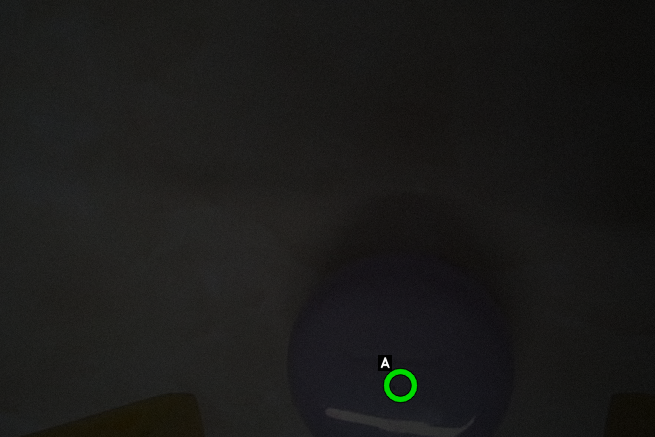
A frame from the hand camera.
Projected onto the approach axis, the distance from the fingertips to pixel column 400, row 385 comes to 2.3 cm.
